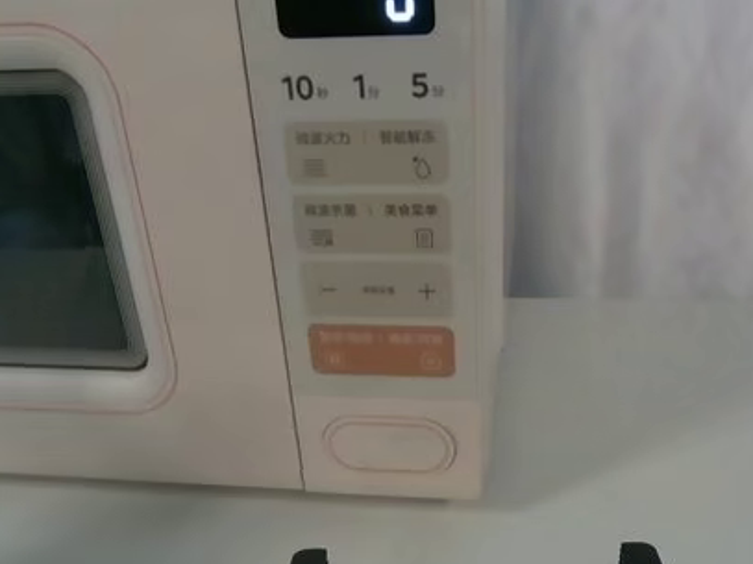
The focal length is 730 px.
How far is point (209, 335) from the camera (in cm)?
29.8
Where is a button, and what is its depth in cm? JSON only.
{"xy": [363, 442], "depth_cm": 31.2}
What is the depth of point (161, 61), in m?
0.25
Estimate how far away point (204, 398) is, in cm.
31.3
